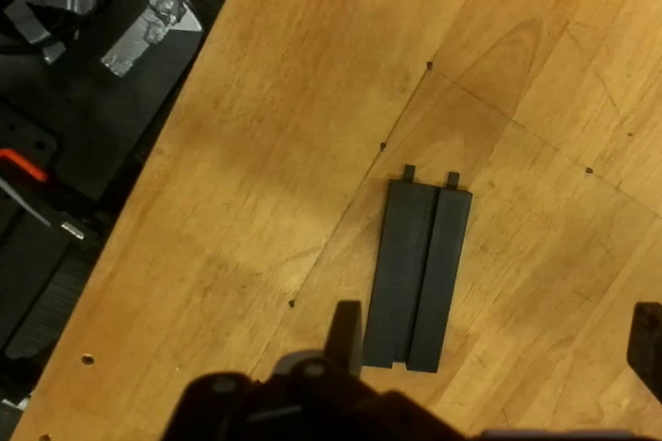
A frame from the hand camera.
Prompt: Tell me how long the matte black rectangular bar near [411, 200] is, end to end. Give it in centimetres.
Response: 15.5 cm or so.

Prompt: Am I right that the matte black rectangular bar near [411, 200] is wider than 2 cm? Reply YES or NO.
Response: YES

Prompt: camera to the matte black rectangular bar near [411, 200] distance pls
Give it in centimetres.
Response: The camera is 39.3 cm from the matte black rectangular bar near [411, 200].

